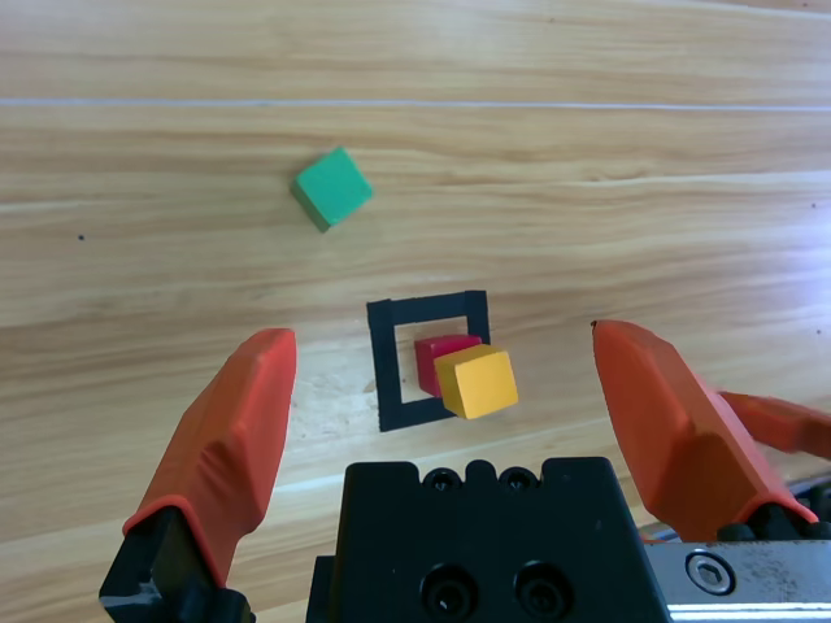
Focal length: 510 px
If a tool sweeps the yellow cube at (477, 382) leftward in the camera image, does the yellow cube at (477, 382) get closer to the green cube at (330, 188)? Yes.
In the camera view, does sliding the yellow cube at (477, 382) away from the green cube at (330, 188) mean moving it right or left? Right.
